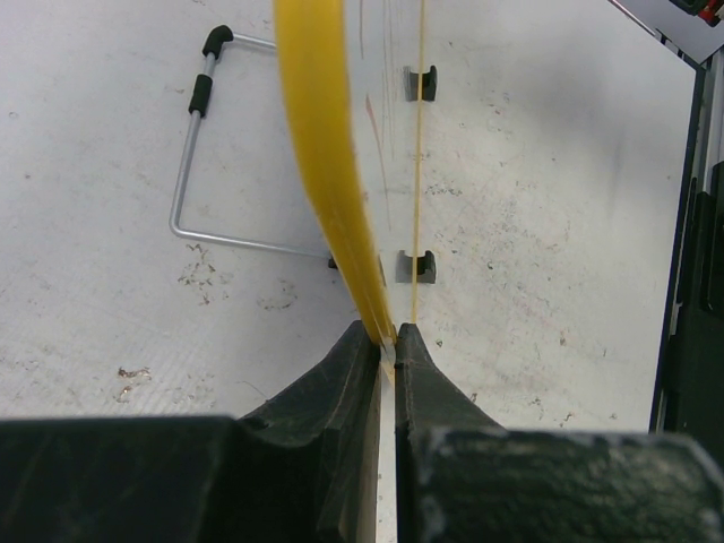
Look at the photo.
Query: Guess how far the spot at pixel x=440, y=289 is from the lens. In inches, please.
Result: 13.6 inches
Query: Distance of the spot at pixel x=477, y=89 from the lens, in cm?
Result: 42.3 centimeters
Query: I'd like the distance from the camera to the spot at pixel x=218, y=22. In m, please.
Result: 0.358 meters
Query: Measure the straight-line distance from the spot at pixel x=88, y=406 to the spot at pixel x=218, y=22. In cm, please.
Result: 26.8 centimeters
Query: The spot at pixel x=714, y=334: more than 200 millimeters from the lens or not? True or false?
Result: True
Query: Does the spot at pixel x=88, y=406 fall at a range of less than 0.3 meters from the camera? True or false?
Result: True
